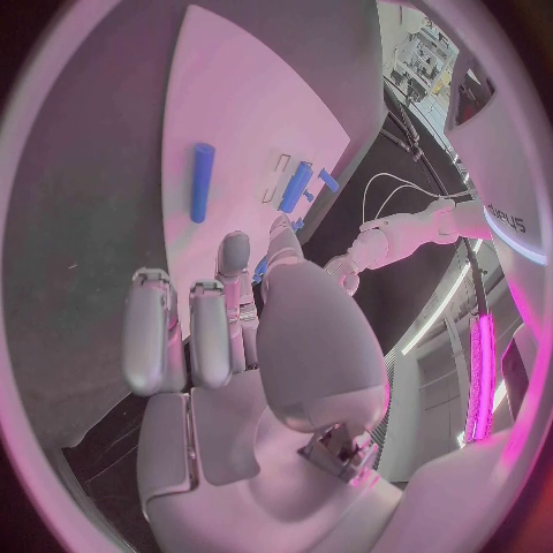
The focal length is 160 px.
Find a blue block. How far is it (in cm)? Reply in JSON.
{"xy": [204, 154], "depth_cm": 8.3}
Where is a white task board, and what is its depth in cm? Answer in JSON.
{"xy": [275, 126], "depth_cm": 12.6}
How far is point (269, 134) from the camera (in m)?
0.128
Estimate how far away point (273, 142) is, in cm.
14.0
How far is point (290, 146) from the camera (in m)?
0.165
